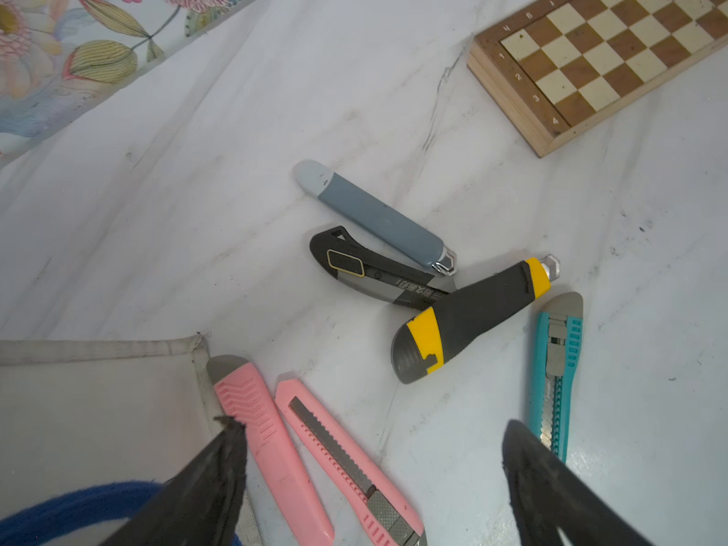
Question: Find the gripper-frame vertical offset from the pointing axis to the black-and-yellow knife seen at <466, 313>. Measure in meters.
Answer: 0.050 down

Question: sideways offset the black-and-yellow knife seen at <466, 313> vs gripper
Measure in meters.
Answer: 0.070 to the right

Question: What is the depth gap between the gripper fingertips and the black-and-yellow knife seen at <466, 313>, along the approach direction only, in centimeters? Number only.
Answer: 13.3

